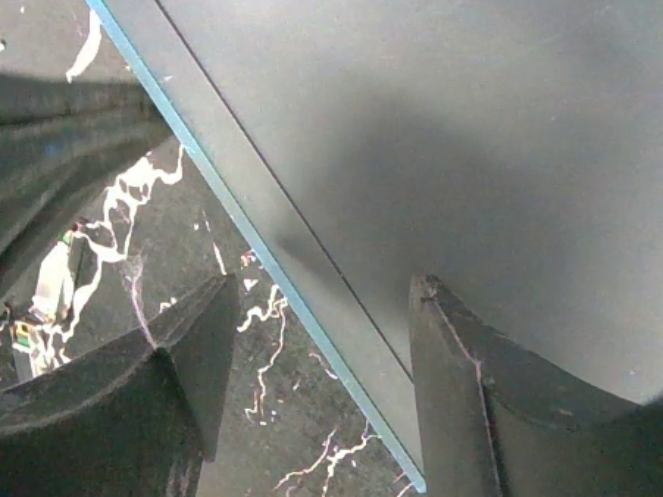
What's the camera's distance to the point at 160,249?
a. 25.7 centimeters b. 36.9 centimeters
a
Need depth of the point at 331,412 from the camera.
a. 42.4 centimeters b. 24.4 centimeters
b
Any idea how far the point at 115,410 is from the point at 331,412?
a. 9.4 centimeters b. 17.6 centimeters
b
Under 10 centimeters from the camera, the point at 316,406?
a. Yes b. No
b
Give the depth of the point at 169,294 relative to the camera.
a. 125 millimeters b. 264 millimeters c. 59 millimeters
b
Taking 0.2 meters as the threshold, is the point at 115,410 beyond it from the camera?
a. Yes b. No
b
